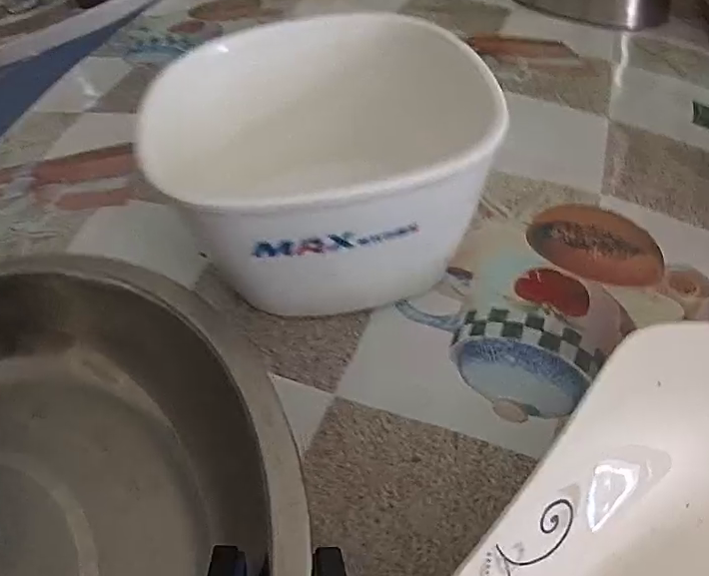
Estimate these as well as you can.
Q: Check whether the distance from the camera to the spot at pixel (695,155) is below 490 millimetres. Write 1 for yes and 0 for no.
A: 1
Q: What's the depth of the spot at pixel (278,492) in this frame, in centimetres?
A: 11.8 centimetres.
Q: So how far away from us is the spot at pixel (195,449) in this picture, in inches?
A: 6.2 inches.
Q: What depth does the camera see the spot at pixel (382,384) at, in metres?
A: 0.186 metres.
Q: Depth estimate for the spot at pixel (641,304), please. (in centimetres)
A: 19.9 centimetres.
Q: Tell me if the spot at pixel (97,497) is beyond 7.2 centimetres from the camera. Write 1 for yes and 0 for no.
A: 1
